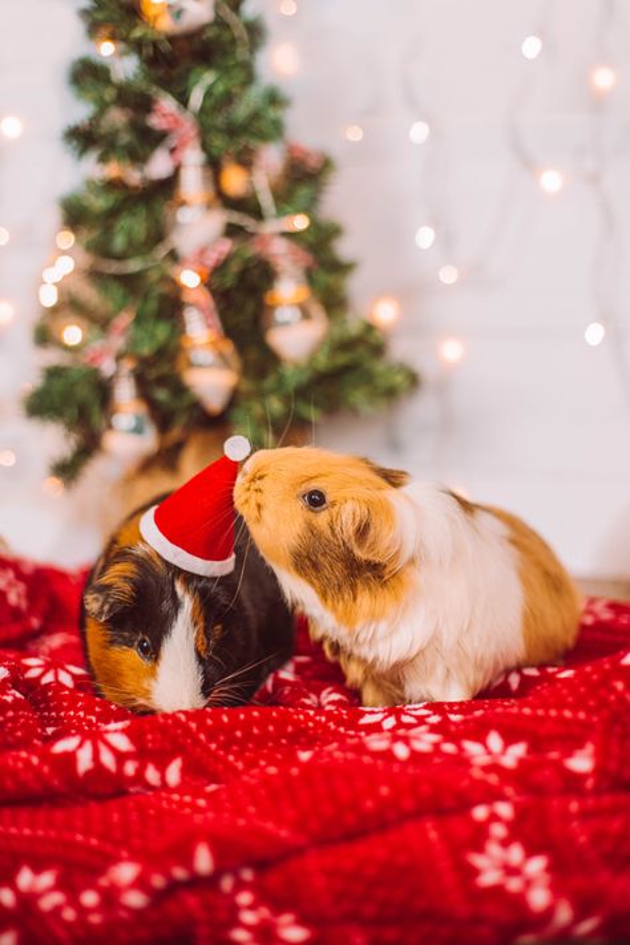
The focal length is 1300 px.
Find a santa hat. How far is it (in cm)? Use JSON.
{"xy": [200, 517], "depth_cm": 73.3}
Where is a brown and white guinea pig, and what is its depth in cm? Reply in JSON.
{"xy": [404, 576], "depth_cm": 73.6}
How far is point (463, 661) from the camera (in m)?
0.752
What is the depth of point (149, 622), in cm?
73.8
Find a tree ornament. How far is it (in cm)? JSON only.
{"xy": [290, 302], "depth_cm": 107.5}
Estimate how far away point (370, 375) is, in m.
1.126
